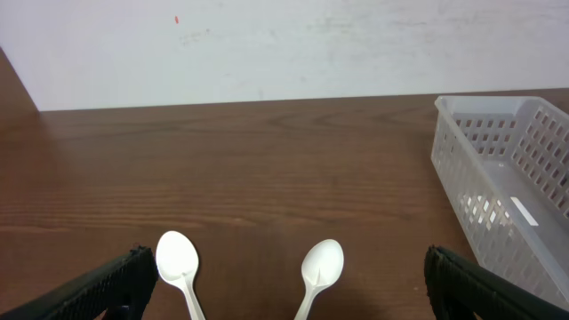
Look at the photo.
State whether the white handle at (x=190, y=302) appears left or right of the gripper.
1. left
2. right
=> 1
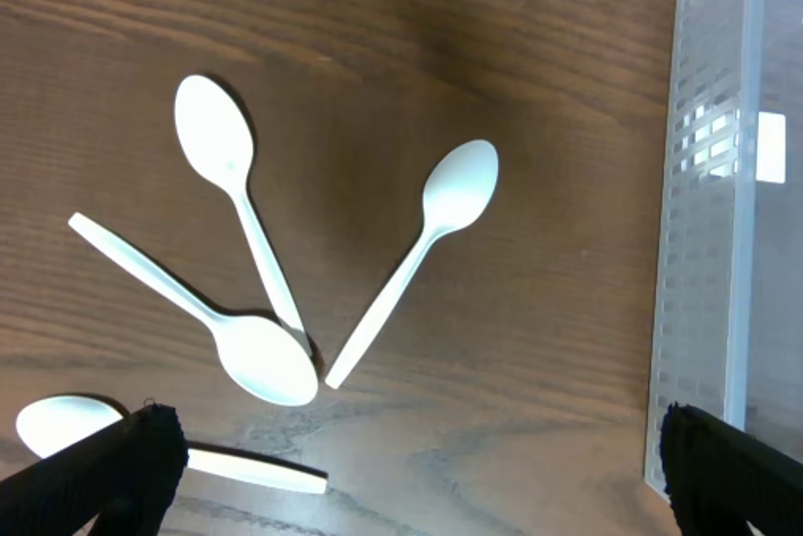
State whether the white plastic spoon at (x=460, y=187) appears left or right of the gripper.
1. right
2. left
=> 1
